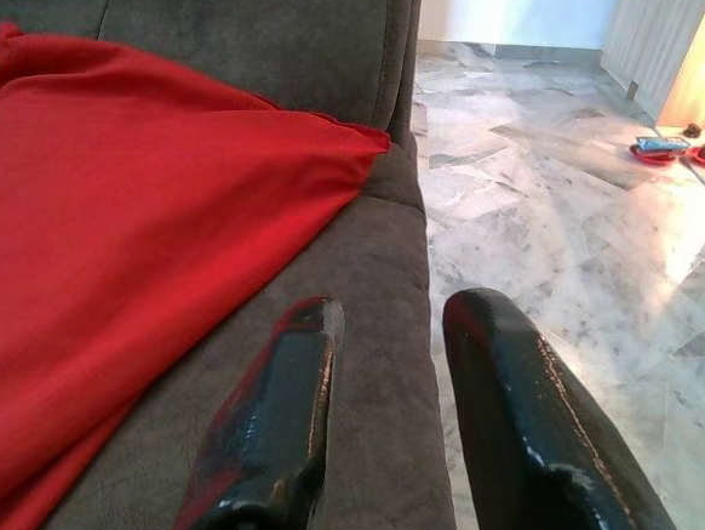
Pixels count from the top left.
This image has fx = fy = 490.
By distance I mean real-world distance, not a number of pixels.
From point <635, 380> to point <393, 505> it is 97.2 cm.
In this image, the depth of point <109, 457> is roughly 25.9 cm.
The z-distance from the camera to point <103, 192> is 35.2 cm.
